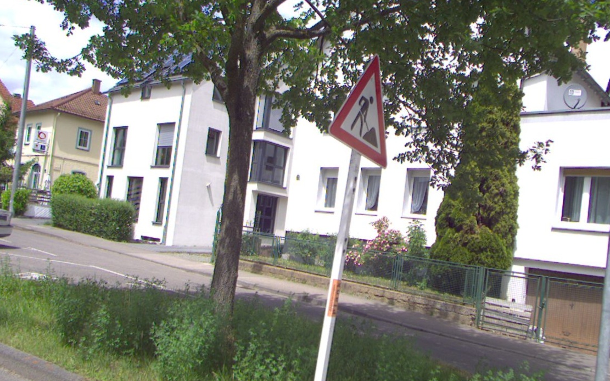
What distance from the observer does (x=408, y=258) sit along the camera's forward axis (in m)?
15.1

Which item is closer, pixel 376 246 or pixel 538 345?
pixel 538 345

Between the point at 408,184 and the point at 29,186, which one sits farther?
the point at 29,186

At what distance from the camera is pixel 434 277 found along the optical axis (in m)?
14.6

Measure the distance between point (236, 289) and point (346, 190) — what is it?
13534 millimetres

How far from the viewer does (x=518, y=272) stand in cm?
1463

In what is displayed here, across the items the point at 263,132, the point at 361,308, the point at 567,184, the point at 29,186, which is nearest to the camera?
the point at 361,308

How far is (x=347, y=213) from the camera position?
64.5 feet

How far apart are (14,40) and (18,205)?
2934cm

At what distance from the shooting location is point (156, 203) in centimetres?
2866

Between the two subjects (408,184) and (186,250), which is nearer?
(408,184)

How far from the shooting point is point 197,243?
28.2m

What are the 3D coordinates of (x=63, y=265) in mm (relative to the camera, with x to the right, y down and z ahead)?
(-5904, 1793, 13521)

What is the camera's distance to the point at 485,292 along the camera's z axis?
14141mm

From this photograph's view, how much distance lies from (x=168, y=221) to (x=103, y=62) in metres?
20.6

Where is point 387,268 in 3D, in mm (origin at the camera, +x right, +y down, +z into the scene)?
(2705, 2456, 17402)

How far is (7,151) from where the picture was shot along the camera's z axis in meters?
37.8

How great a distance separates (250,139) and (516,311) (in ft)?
35.3

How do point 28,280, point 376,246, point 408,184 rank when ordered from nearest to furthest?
point 28,280
point 376,246
point 408,184

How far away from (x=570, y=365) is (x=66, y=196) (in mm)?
26080

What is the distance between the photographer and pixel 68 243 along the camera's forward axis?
2247cm

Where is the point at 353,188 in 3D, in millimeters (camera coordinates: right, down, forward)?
(1798, -71, 19602)

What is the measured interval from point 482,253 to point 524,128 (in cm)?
380
